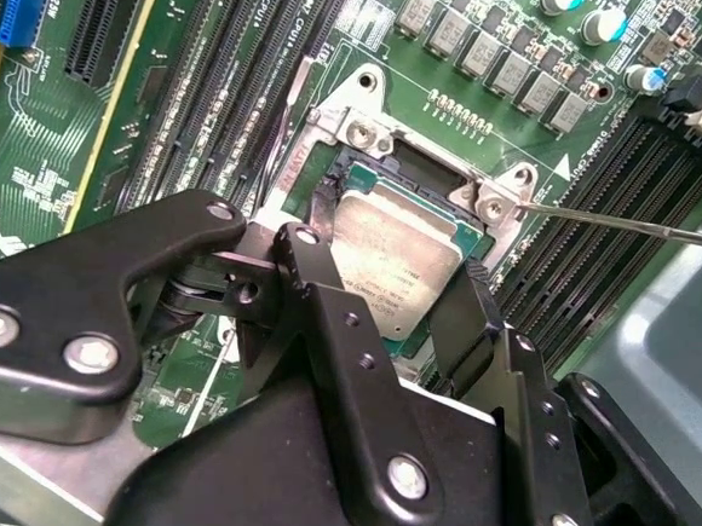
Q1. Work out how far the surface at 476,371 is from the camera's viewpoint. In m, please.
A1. ~0.121 metres

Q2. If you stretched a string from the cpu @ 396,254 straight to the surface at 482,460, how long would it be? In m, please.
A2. ~0.073 metres

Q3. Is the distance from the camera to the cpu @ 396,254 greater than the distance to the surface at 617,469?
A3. Yes

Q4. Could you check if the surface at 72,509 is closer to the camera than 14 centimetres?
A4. Yes

